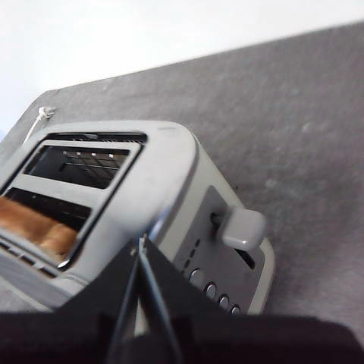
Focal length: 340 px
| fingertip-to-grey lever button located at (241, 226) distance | 11.3 cm |
